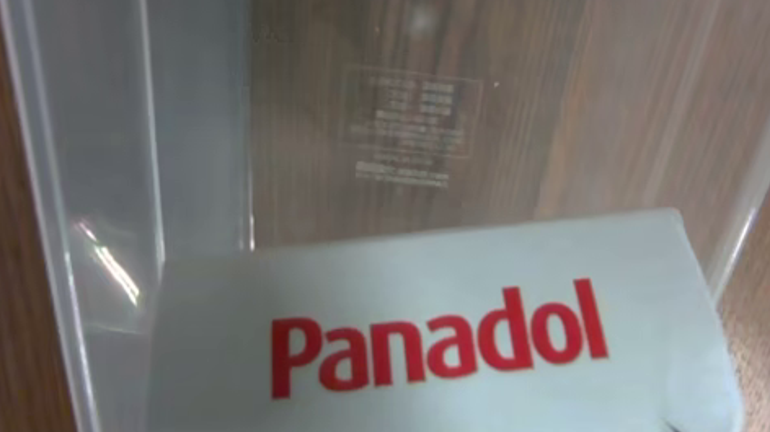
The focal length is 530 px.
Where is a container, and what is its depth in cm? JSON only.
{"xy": [322, 67], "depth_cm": 18.7}
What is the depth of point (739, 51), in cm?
18.7
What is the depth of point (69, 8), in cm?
17.8
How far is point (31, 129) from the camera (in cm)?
19.5
